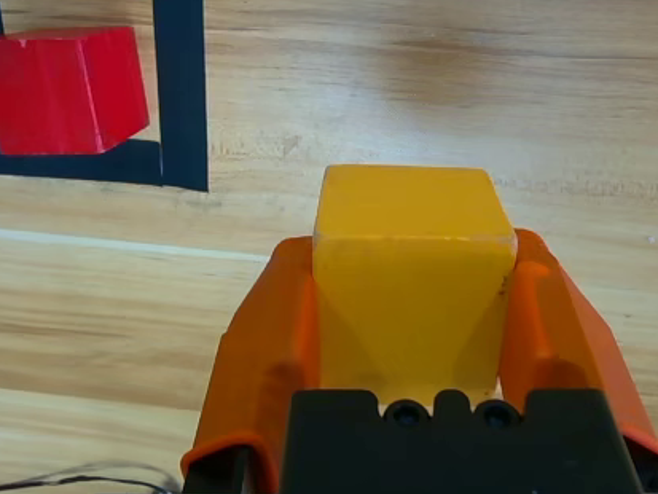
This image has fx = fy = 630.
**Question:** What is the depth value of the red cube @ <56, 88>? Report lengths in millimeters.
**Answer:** Maybe 216 millimeters.

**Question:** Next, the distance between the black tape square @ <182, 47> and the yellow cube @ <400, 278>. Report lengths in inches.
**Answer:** Estimated: 6.5 inches.

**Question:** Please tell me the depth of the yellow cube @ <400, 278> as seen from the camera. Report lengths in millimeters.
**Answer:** Looks like 124 millimeters.

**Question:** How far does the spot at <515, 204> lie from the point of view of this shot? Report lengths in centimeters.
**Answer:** 25.2 centimeters, roughly.

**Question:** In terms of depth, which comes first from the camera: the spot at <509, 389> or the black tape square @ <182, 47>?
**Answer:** The spot at <509, 389> is in front.

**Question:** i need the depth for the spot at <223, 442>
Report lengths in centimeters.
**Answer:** 9.1 centimeters, roughly.

